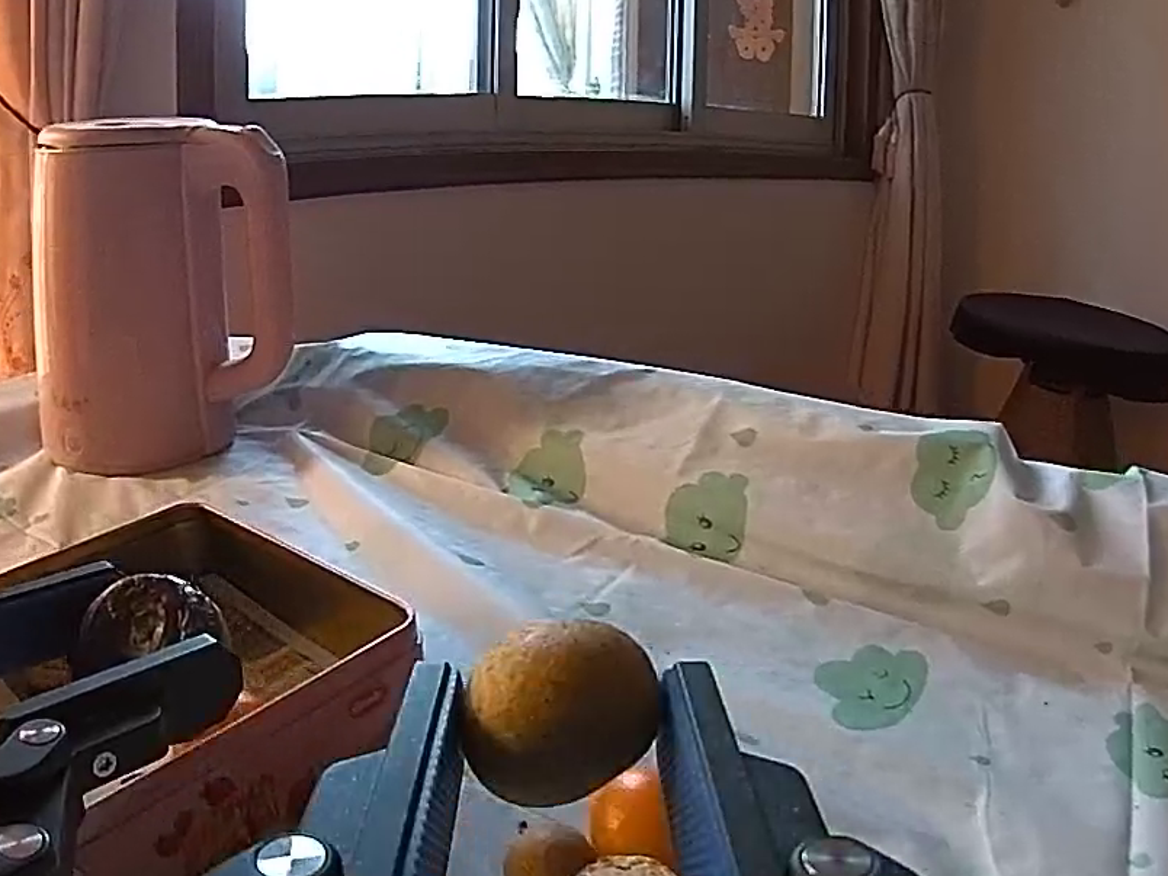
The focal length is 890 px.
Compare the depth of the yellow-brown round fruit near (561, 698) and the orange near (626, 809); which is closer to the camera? the yellow-brown round fruit
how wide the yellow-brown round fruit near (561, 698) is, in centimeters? 2.4 centimeters
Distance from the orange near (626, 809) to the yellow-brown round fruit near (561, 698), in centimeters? 14.9 centimeters
